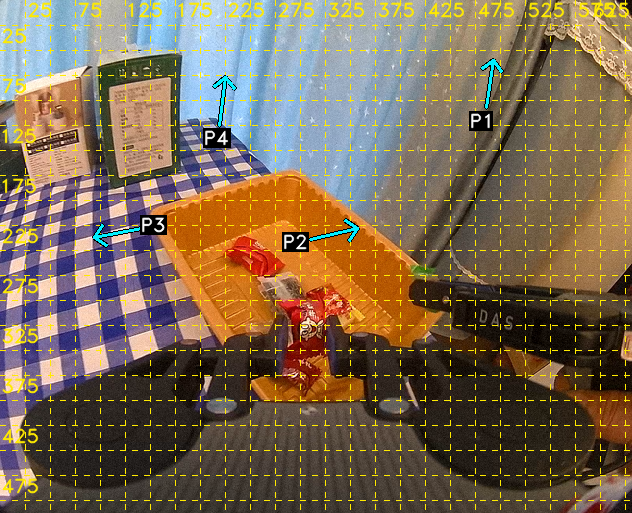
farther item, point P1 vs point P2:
Point P1.
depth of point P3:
31.7 cm.
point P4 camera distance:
61.6 cm.
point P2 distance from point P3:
34.1 cm.
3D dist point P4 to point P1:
85.0 cm.
